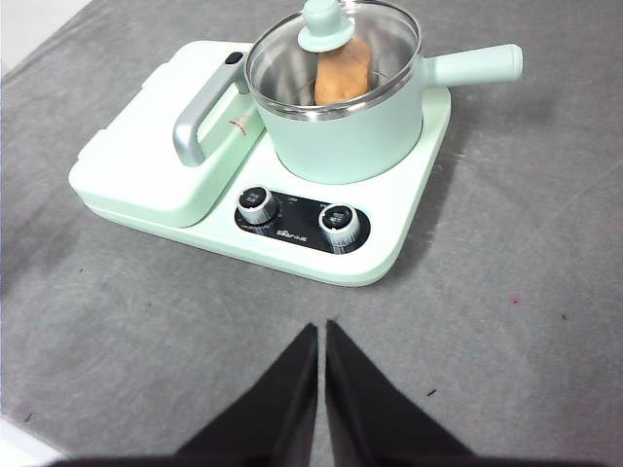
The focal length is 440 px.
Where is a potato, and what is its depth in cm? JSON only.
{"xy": [343, 73], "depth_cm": 38.3}
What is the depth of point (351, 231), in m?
0.37
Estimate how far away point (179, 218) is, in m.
0.41
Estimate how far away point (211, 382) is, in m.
0.39
